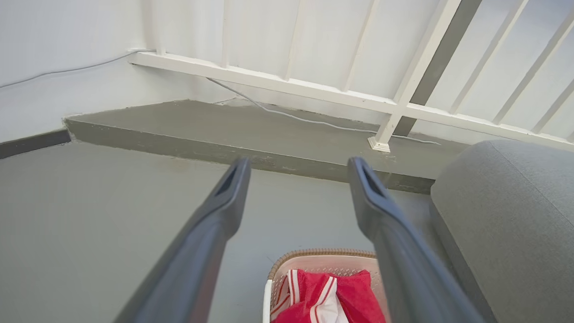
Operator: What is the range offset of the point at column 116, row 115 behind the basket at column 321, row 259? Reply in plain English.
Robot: About 28.8cm further away.
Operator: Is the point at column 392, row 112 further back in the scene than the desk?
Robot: I don't see the desk anywhere in the frame.
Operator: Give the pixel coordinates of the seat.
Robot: column 531, row 218
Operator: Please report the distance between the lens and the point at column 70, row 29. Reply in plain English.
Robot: Close to 56.6cm.
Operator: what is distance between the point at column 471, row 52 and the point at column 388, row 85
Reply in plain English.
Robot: Just about 31.7cm.
